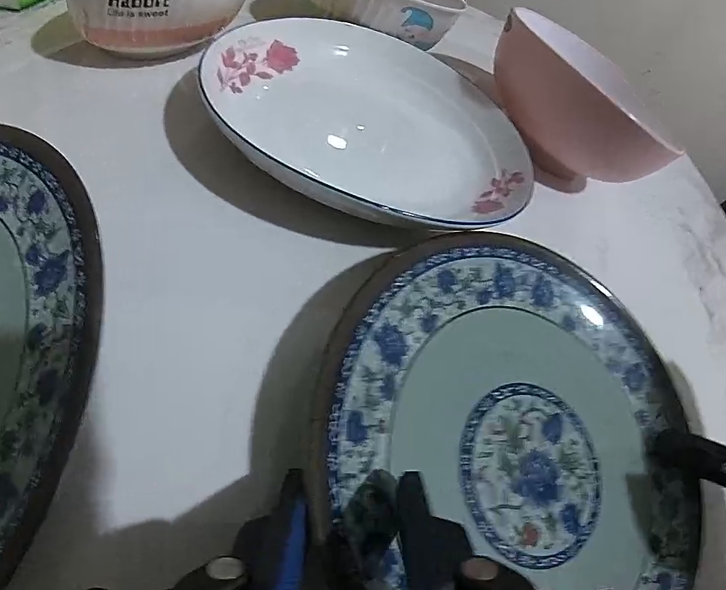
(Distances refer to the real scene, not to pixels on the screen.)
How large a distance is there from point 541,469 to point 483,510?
33 mm

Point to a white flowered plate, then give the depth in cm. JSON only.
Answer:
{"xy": [360, 119], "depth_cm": 23.5}

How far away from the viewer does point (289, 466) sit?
122 millimetres

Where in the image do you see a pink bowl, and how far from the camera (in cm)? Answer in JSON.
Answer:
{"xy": [576, 104], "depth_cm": 21.6}

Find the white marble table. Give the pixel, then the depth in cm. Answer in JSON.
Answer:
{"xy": [187, 284], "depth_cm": 14.3}

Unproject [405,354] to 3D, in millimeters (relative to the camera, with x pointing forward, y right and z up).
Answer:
(144, 14, -19)

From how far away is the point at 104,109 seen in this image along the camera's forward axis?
0.579 feet

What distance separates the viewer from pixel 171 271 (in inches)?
5.65

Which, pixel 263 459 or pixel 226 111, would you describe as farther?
pixel 226 111

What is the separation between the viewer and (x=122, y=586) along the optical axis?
8.6 cm

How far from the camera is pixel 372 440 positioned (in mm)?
124

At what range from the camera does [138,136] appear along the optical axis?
0.17 meters

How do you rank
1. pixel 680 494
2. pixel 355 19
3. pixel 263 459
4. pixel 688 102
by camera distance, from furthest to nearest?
1. pixel 688 102
2. pixel 355 19
3. pixel 680 494
4. pixel 263 459

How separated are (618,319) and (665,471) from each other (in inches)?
3.08

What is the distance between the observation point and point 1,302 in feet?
0.35

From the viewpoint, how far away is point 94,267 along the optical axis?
0.11 metres

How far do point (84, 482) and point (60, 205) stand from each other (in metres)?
0.09

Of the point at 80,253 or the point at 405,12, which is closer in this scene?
the point at 80,253

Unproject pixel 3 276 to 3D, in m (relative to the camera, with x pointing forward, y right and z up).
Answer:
(0.112, -0.118, 0.012)

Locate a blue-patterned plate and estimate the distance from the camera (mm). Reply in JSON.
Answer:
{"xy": [504, 385], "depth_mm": 161}

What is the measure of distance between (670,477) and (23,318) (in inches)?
10.60
